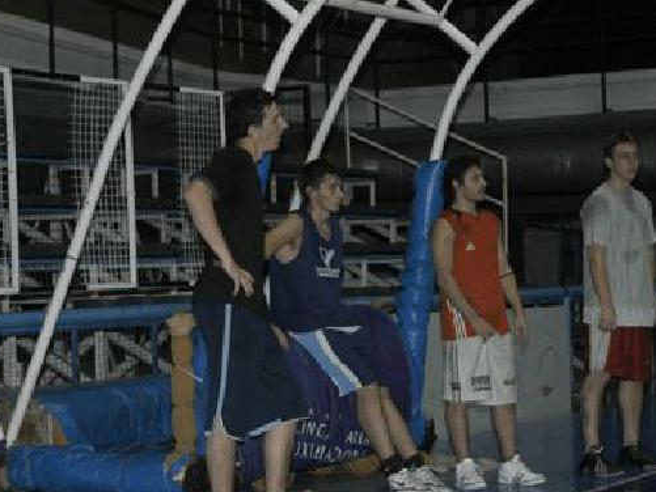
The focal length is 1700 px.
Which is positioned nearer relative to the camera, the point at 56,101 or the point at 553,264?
the point at 56,101

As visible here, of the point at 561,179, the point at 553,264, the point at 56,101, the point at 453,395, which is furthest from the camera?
the point at 553,264

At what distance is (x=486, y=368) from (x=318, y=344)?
115 centimetres

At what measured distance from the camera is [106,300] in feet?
41.4

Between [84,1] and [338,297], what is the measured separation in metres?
8.79

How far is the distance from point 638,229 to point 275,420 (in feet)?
10.6

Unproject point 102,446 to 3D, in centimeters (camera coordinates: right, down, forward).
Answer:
(-127, 113, 955)

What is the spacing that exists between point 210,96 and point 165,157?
1.36 metres

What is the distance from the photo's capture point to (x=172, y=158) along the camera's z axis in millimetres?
15409

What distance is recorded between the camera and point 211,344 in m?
7.60

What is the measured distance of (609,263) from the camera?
391 inches

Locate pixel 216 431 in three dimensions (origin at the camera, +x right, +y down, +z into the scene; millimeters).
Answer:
(-498, 829, 7585)

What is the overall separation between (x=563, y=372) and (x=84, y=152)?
175 inches

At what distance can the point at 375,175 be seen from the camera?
17819 millimetres

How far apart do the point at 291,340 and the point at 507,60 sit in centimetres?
1343

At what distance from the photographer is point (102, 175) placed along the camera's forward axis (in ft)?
29.5

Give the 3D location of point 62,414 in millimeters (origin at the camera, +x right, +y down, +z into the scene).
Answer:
(-1470, 931, 9360)

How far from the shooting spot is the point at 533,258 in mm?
25982

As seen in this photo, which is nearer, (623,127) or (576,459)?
(576,459)

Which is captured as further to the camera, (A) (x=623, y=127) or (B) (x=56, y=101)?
(A) (x=623, y=127)

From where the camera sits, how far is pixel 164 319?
1084 cm

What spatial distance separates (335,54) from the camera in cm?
1803

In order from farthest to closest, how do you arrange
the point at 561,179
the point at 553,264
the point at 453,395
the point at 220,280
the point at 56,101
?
the point at 553,264 > the point at 561,179 > the point at 56,101 > the point at 453,395 > the point at 220,280
